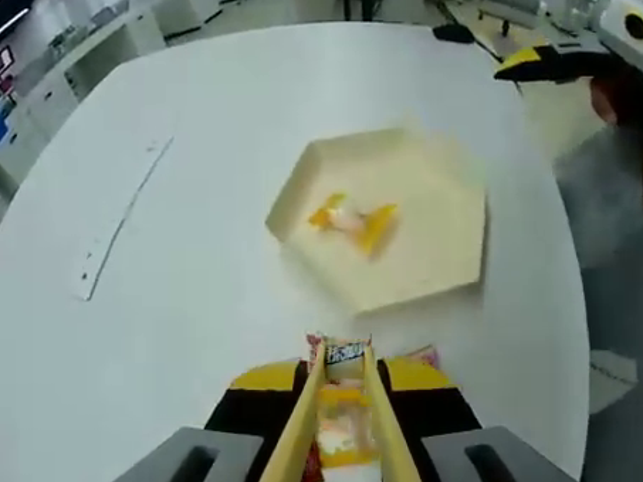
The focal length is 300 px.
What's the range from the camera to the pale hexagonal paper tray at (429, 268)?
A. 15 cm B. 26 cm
B
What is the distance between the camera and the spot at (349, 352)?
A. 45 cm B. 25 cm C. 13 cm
C
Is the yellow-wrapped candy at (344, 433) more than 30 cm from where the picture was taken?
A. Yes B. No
B
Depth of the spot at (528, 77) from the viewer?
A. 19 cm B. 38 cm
A
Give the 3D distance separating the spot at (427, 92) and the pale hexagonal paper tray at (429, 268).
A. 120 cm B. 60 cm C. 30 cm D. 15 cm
C
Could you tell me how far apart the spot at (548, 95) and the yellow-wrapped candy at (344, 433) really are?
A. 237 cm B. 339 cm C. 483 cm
A
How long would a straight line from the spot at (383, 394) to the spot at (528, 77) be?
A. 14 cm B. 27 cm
B
